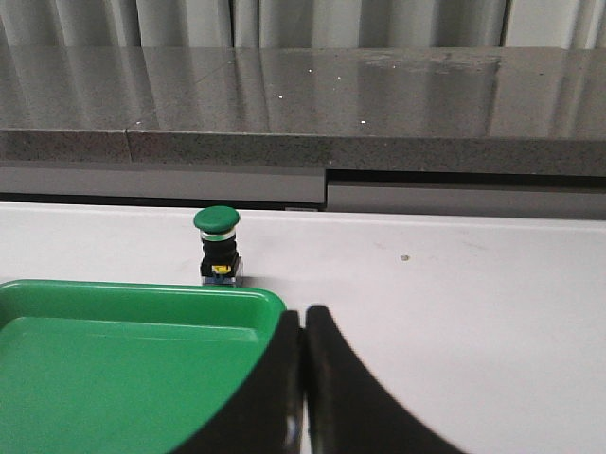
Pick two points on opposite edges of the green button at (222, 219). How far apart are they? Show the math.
Actual size: about 3.6 cm
Edge pixels: (194, 219), (239, 219)
Size in pixels = 239 - 194 = 45 px
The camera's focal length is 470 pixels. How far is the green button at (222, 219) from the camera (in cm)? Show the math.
Depth = focal length * actual size / size in pixels = 470 * 3.6 / 45 = 37.6 cm
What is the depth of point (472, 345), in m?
0.358
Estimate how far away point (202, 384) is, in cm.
32.6
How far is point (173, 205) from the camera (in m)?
0.582
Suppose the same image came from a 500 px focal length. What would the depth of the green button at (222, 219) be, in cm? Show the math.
Depth = focal length * actual size / size in pixels = 500 * 3.6 / 45 = 40.0 cm
